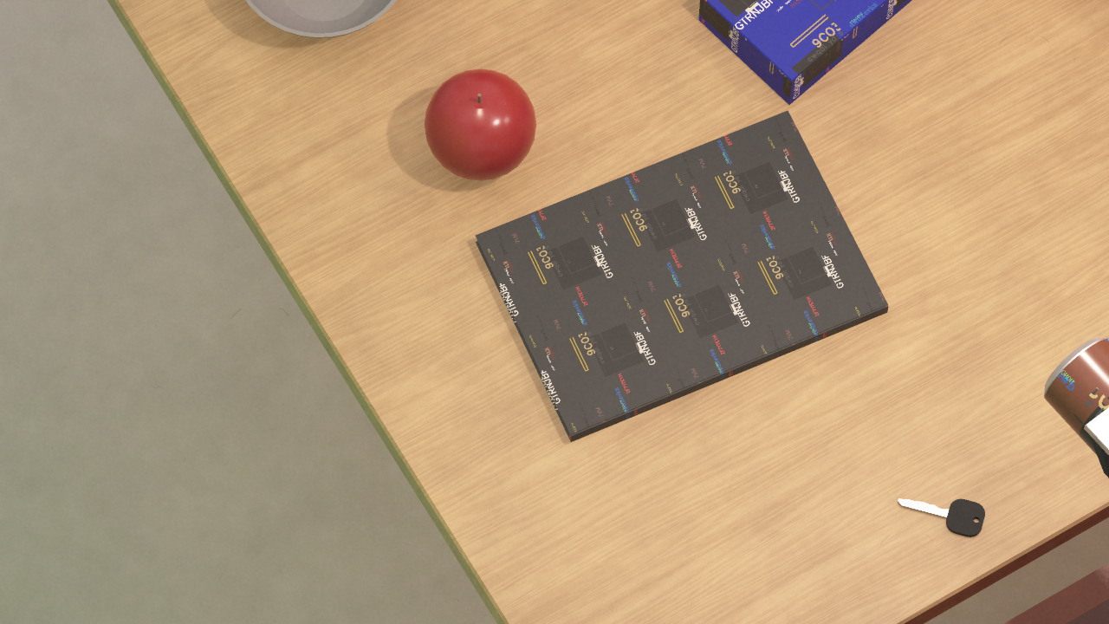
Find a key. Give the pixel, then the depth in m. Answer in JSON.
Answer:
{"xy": [954, 515], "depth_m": 2.859}

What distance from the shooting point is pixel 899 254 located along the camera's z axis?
9.644 ft

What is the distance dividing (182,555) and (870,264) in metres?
0.813

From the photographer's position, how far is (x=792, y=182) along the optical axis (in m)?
2.948

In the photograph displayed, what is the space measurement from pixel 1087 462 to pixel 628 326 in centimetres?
32.0

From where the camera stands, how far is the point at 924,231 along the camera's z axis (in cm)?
294.6

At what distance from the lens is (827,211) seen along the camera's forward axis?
2.939 m

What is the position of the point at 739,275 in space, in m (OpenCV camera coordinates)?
(0.125, -0.025, 2.920)

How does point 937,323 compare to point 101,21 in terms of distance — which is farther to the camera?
point 101,21

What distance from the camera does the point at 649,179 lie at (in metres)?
2.949

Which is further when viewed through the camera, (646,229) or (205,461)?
(205,461)

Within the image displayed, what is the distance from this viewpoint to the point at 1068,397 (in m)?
2.548

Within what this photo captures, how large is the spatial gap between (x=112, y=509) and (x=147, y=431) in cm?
7.4

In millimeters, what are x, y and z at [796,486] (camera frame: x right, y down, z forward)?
(161, 116, 2871)

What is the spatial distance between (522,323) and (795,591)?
0.260m

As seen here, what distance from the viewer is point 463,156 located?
2.911 m

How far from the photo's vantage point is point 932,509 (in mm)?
2862
